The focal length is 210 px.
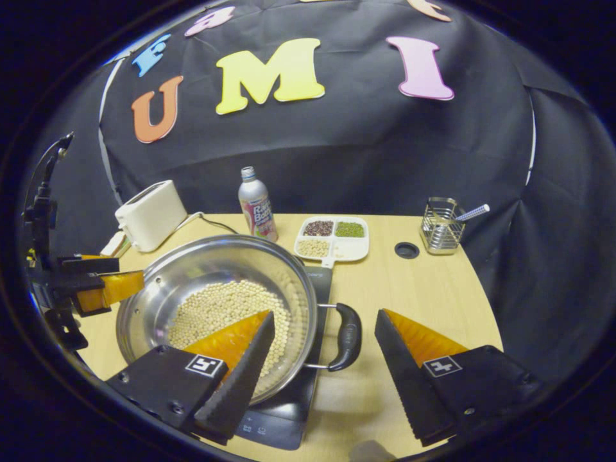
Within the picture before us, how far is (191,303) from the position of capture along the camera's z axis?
26.1cm

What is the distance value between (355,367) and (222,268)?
24.8cm

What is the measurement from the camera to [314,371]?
18.0 cm

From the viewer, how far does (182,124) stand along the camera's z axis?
0.557 metres

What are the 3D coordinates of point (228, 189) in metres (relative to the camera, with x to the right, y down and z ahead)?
(-0.296, -0.173, 0.709)

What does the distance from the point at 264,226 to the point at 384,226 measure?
0.917 ft

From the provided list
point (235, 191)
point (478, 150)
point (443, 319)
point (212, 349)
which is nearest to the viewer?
point (212, 349)

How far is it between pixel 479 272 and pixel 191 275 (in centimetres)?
100.6

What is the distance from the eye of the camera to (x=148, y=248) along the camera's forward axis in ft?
1.573

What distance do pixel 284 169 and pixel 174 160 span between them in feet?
1.568

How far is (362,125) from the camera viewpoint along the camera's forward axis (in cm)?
48.7

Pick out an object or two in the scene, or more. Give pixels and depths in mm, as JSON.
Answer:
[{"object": "toaster", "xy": [151, 214], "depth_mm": 482}, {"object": "wooden table", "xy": [425, 301], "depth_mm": 273}, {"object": "pot", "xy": [219, 308], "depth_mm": 256}]

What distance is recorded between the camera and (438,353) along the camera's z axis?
0.069 m

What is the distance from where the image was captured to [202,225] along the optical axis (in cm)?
61.4

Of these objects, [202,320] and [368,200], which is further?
[368,200]

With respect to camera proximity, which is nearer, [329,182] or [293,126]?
[293,126]

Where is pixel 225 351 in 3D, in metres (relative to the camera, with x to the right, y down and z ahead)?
(-0.045, 0.071, 0.085)

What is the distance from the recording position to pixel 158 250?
0.511 metres
